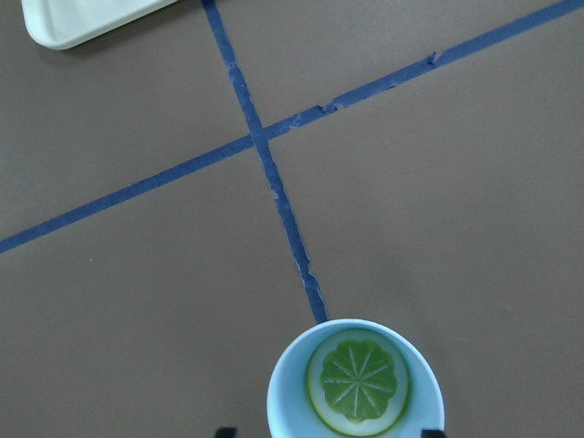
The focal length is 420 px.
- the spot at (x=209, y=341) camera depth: 28.9 centimetres.
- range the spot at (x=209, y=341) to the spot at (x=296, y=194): 11.7 centimetres.
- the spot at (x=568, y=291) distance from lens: 25.0 centimetres.
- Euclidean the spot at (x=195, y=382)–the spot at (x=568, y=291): 24.3 centimetres.
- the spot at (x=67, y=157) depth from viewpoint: 33.3 centimetres.
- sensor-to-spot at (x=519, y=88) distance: 27.1 centimetres.
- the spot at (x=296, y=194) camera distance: 29.1 centimetres.
